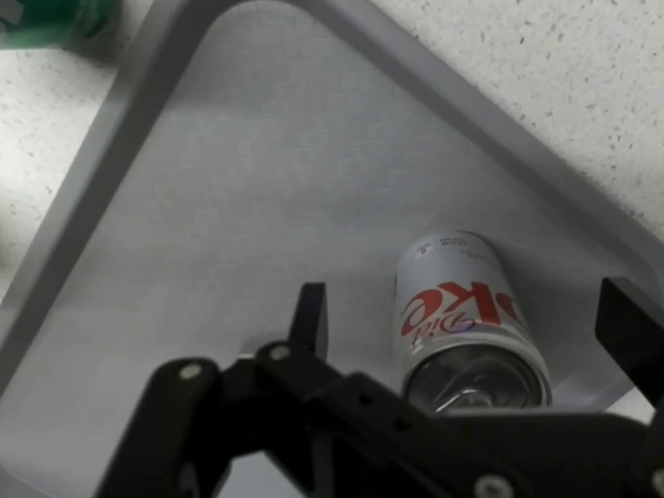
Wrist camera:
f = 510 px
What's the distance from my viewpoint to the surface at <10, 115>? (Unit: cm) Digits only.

27.5

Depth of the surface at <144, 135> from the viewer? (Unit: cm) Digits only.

27.0

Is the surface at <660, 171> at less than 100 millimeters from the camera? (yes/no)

No.

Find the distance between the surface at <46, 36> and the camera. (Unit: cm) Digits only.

21.7

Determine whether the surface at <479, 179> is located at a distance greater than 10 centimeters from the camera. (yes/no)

Yes.

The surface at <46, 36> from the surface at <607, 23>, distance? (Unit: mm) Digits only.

241

